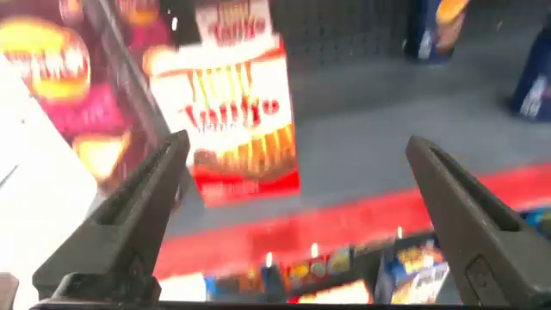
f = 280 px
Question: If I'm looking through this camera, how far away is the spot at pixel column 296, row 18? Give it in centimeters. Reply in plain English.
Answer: In this image, the depth of the spot at pixel column 296, row 18 is roughly 43.1cm.

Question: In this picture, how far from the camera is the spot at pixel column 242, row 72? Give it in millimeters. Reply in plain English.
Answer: In this image, the depth of the spot at pixel column 242, row 72 is roughly 195mm.

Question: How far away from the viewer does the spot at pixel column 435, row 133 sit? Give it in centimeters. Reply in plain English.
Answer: From the lens, the spot at pixel column 435, row 133 is about 31.8cm away.

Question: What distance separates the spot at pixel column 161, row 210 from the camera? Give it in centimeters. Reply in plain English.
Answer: Relative to the camera, the spot at pixel column 161, row 210 sits at a depth of 9.6cm.

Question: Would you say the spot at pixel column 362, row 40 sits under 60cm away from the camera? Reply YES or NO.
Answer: YES

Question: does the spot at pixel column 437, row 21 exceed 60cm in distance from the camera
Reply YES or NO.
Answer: NO

